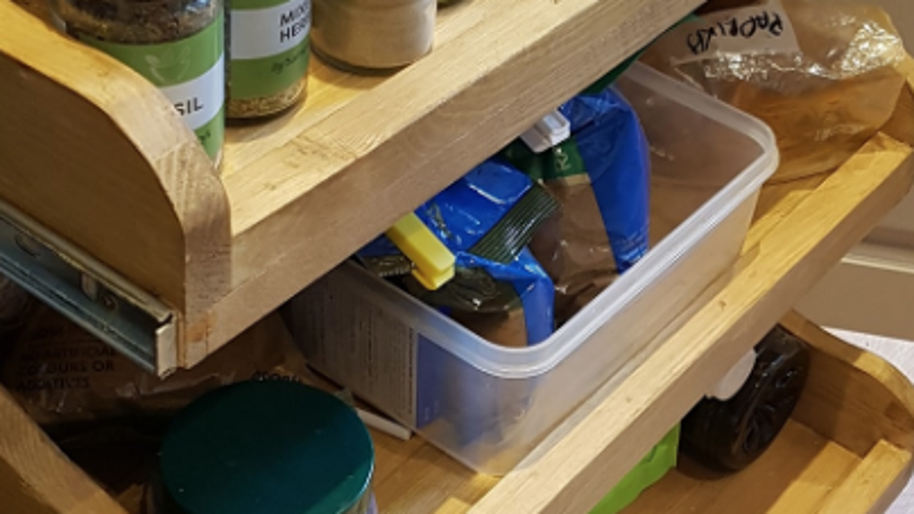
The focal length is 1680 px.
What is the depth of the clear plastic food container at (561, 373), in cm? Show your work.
Edge pixels: (362, 402), (768, 129)
Actual size ≈ 26.4 cm
Size in pixels = √((768 - 362)² + (402 - 129)²) = 489 px
Depth = focal length · actual size / size in pixels = 1680 · 26.4 / 489 = 90.7 cm
